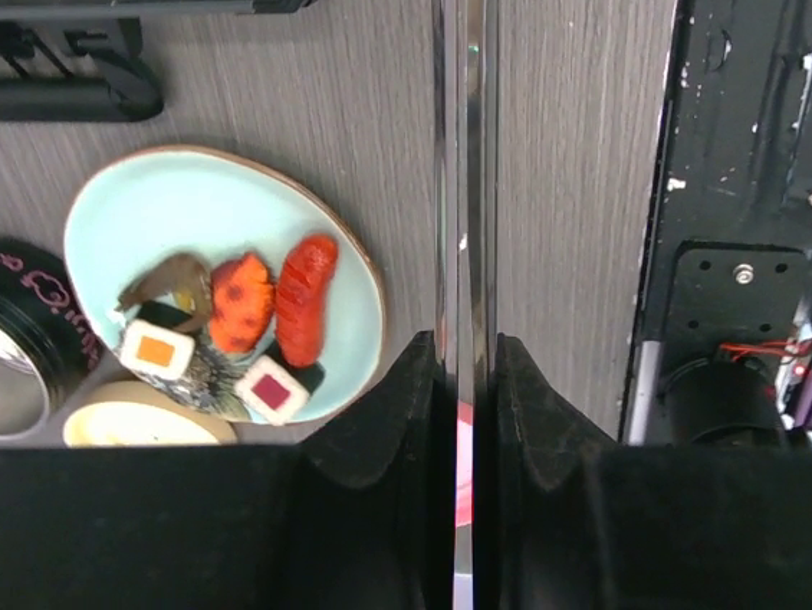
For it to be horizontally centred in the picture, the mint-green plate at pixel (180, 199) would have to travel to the right.
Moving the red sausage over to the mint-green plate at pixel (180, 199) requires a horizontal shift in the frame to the left.
